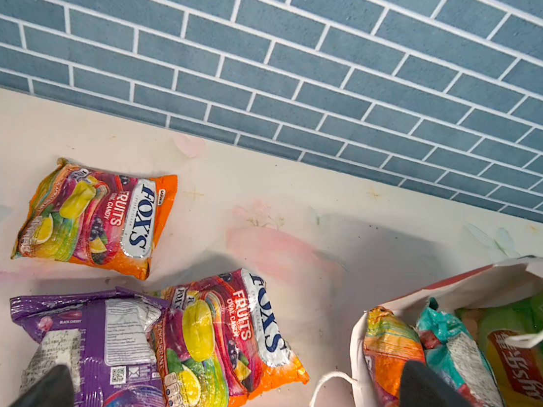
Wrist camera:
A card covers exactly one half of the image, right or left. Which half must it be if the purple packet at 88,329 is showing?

right

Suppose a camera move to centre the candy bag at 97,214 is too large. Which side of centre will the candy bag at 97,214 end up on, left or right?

right

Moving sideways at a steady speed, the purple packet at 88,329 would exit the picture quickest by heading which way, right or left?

left

